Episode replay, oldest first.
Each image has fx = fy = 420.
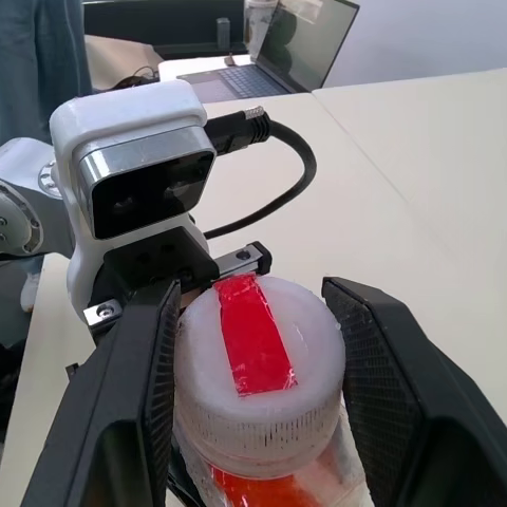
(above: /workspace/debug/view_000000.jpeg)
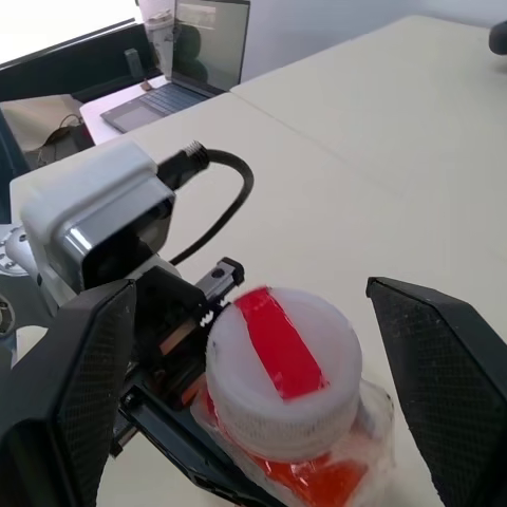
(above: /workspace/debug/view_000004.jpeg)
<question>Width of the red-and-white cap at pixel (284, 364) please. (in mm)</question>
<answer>39 mm</answer>
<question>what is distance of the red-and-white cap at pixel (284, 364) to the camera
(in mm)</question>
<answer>100 mm</answer>
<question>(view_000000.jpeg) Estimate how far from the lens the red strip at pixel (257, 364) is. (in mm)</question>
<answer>82 mm</answer>
